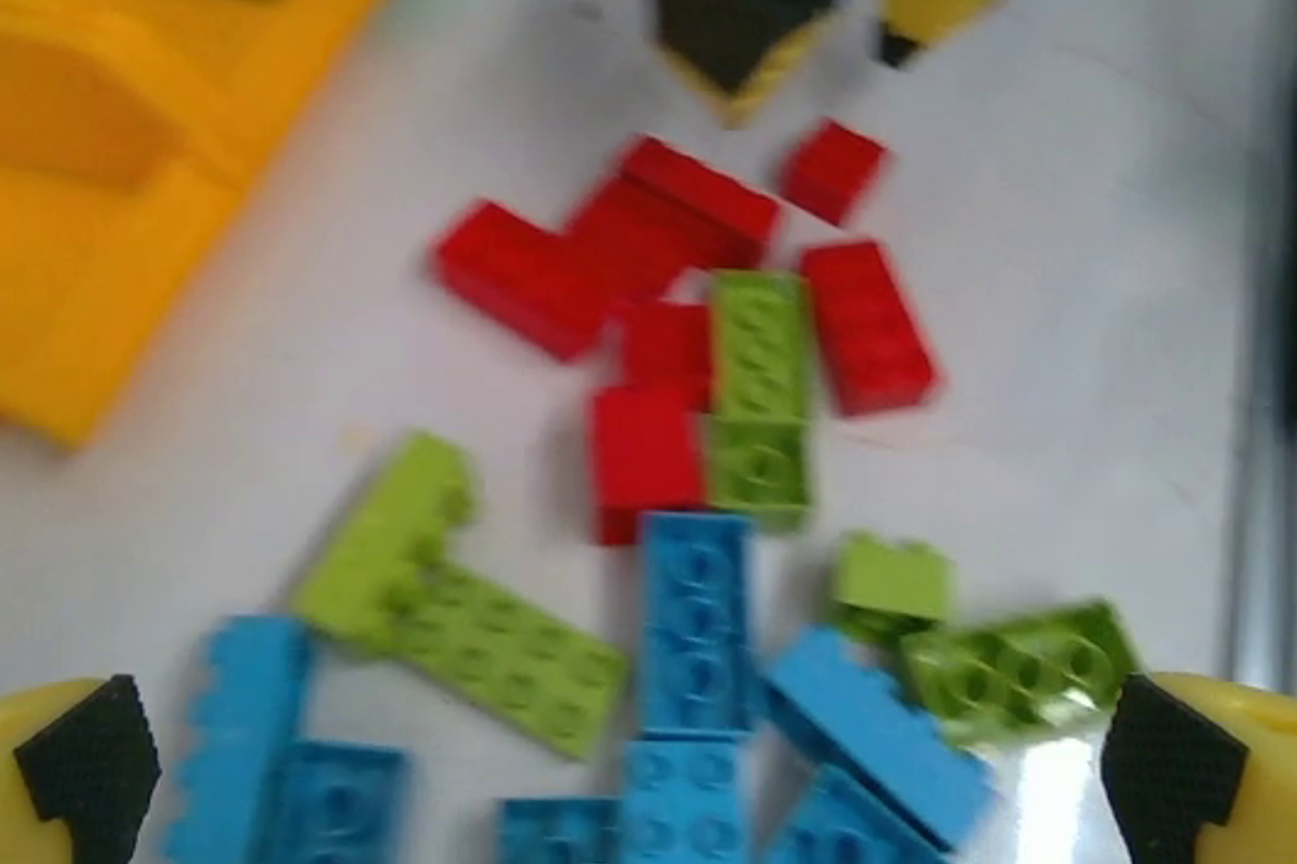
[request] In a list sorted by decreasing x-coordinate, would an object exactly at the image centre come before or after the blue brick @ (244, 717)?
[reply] before
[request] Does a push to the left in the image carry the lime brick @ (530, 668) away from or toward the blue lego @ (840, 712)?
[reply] away from
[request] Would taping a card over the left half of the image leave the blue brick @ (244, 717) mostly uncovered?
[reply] no
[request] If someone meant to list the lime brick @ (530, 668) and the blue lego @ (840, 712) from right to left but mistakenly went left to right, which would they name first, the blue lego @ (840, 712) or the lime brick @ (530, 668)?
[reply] the lime brick
